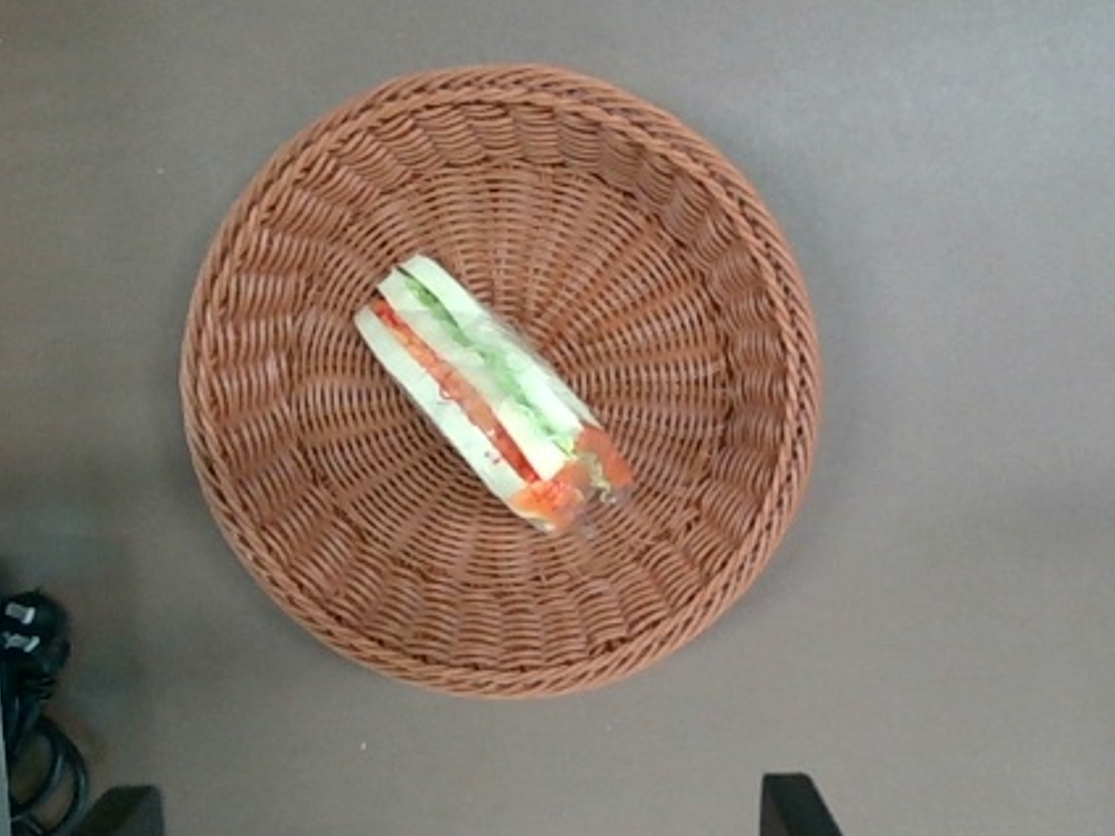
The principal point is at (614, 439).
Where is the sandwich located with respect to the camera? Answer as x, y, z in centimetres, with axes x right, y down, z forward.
(-5.0, -1.7, 42.0)
